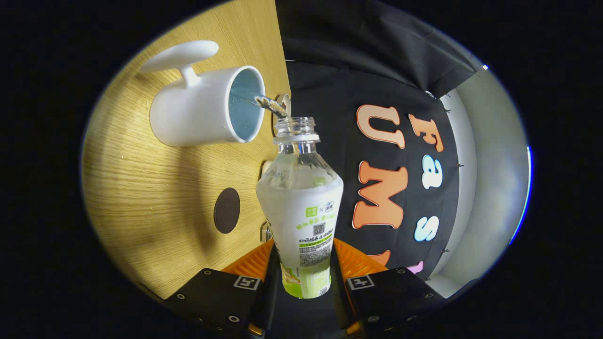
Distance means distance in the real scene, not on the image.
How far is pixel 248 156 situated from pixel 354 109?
0.730 meters

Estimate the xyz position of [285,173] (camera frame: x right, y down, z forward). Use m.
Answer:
(-0.012, -0.001, 0.090)

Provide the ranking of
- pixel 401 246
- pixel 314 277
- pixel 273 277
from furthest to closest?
pixel 401 246
pixel 314 277
pixel 273 277

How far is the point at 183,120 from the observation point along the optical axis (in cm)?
8.4

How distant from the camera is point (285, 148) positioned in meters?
0.095

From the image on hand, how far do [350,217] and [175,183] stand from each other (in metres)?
0.701

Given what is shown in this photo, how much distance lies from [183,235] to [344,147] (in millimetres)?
757

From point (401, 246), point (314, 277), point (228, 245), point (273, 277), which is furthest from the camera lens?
point (401, 246)

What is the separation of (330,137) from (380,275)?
30.12 inches

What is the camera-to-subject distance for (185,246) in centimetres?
13.8

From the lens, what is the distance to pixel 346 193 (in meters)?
0.711

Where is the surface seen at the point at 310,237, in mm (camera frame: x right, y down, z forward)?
(3, 46, 93)

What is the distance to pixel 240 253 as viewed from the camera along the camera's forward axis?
1.015ft

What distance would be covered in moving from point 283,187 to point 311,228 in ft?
0.111

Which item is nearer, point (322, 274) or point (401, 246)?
point (322, 274)

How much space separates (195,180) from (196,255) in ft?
0.429

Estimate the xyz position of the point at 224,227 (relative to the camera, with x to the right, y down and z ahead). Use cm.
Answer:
(-15.4, 11.3, 24.9)

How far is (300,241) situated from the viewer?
0.308ft

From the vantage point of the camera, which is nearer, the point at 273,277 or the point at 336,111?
the point at 273,277

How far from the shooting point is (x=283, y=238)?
0.317ft

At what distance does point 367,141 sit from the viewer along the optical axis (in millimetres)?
764

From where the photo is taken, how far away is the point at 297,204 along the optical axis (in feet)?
0.272

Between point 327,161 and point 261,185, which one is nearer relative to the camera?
point 261,185
